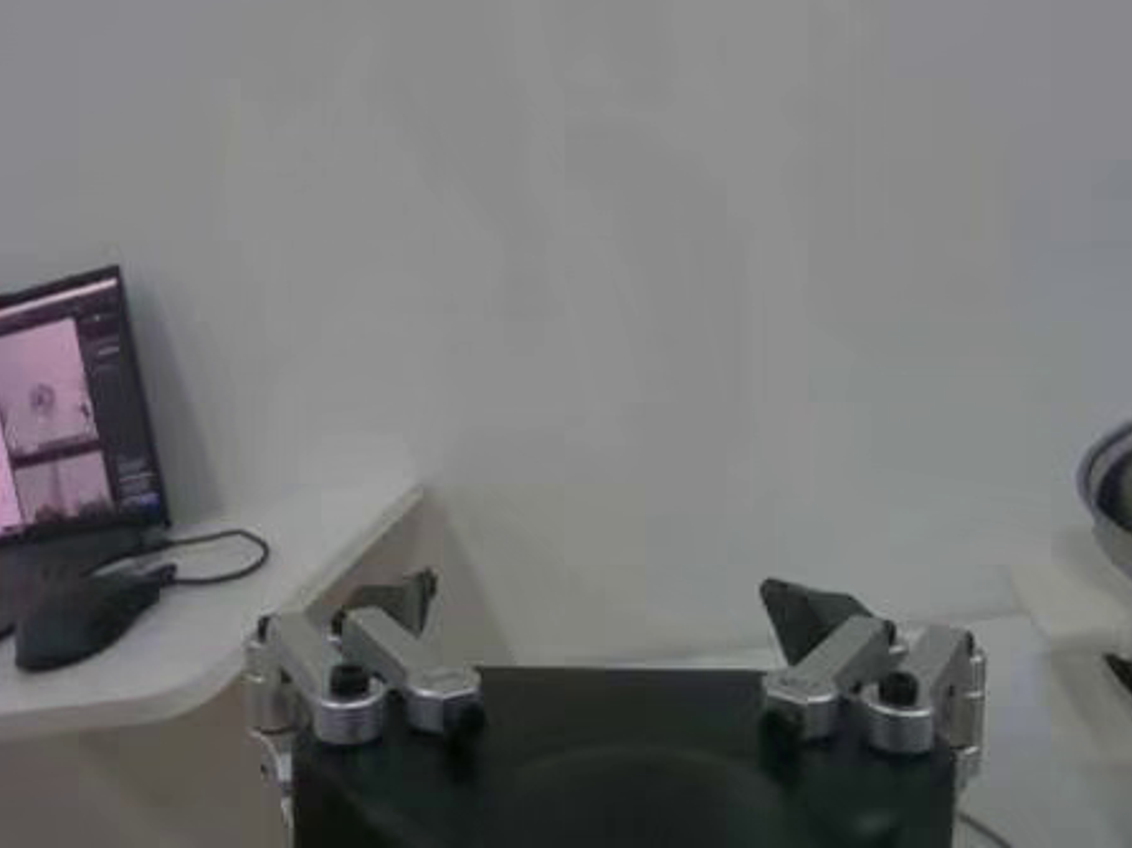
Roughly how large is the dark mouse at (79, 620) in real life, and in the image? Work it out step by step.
Actual span ≈ 11.7 cm
Opposite edges: (17, 652), (173, 573)
Apparent span = √((173 − 17)² + (652 − 573)²) = 175 px
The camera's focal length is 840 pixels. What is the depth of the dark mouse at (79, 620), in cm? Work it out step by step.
Depth = focal length × actual span / apparent span = 840 × 11.7 / 175 = 56.2 cm
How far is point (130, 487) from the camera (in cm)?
79.3
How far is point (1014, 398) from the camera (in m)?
0.660
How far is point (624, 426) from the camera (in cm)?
73.1
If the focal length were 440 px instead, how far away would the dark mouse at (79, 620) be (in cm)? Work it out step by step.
Depth = focal length × actual span / apparent span = 440 × 11.7 / 175 = 29.4 cm
